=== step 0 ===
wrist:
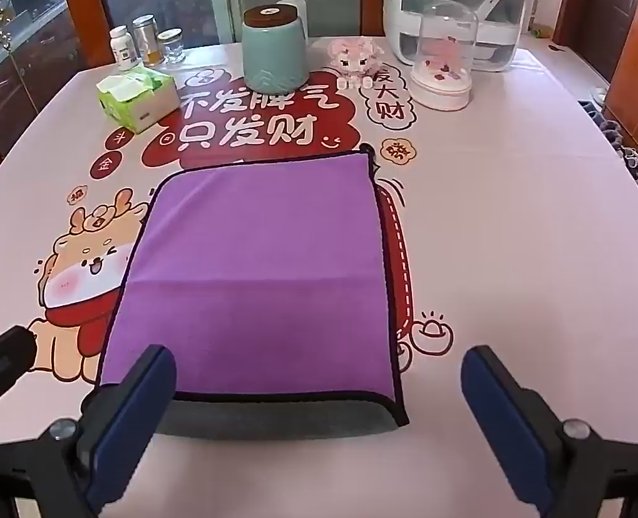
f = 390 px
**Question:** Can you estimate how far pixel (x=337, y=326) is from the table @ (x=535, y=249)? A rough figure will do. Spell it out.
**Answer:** twenty-six centimetres

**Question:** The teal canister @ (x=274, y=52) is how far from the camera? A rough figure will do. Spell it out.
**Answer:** fifty-three centimetres

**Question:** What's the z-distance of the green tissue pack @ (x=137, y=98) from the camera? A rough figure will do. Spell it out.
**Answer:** fifty-two centimetres

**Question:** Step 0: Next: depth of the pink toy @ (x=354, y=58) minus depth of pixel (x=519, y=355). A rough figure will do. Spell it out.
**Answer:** twenty-three centimetres

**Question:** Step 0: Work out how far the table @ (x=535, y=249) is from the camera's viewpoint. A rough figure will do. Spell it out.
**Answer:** forty-one centimetres

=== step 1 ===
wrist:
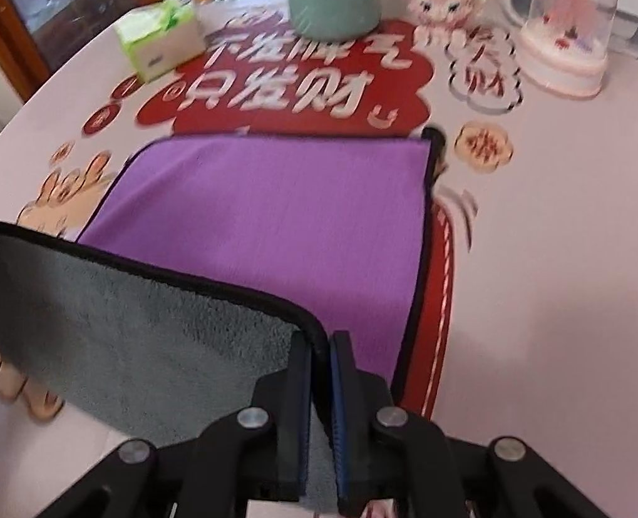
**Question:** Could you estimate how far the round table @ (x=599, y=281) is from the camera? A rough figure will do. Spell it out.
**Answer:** twenty-two centimetres

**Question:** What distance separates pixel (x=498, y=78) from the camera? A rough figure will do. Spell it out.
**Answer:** thirty-four centimetres

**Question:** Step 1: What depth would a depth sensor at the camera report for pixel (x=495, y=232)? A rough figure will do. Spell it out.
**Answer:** twenty-five centimetres

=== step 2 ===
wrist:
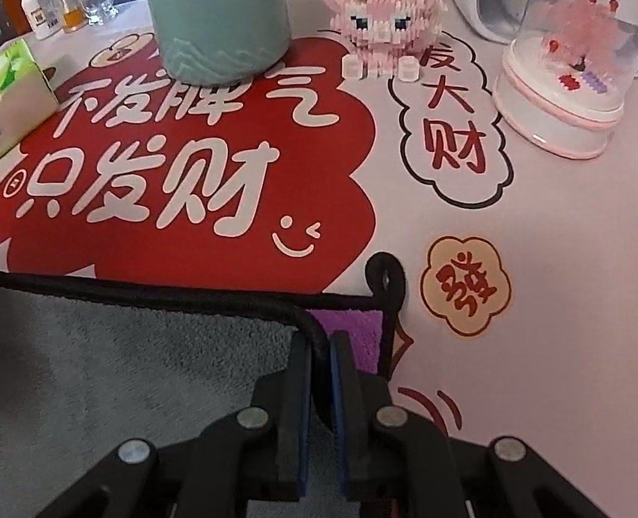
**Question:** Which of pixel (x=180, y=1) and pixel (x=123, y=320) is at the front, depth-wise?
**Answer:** pixel (x=123, y=320)

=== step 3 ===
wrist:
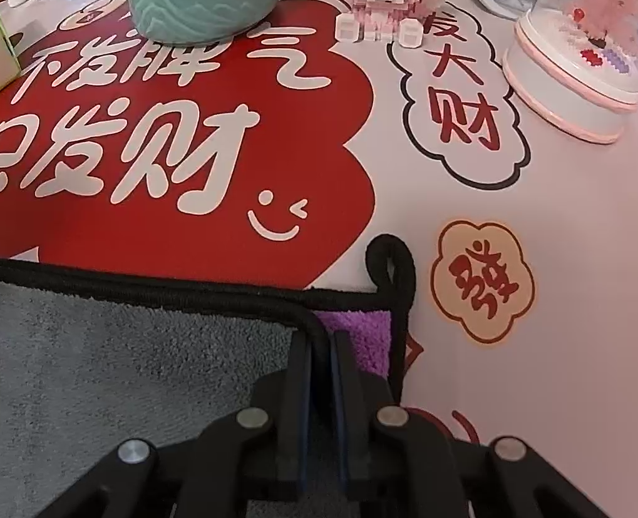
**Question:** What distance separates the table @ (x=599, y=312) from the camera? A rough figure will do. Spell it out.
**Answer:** fifteen centimetres

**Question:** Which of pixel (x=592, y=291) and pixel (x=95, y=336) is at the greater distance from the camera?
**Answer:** pixel (x=592, y=291)

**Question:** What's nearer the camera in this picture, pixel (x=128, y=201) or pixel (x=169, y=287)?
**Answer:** pixel (x=169, y=287)

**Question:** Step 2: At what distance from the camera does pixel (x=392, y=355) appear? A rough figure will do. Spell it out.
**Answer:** seventeen centimetres

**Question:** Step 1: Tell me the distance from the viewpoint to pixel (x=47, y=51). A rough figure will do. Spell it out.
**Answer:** ninety-five centimetres

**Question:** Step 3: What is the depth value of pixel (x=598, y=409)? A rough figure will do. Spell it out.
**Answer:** thirteen centimetres

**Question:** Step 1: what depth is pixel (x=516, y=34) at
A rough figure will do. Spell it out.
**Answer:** thirty-nine centimetres

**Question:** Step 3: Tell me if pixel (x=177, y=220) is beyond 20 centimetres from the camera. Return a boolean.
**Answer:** false

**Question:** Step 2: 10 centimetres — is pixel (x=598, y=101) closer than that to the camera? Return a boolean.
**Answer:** false

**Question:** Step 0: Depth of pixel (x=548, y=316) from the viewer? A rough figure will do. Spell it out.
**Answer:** thirty-six centimetres

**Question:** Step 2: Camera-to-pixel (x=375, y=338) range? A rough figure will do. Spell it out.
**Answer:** sixteen centimetres

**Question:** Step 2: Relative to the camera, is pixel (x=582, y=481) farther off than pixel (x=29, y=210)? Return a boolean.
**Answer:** false

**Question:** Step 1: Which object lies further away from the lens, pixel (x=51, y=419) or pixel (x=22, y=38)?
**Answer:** pixel (x=22, y=38)

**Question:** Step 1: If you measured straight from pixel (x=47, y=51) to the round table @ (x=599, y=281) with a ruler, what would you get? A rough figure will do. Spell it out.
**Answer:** one hundred fifty-six centimetres

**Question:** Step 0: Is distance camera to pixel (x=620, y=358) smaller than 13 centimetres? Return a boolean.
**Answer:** false

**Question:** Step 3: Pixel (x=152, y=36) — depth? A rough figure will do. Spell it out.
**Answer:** twenty-two centimetres

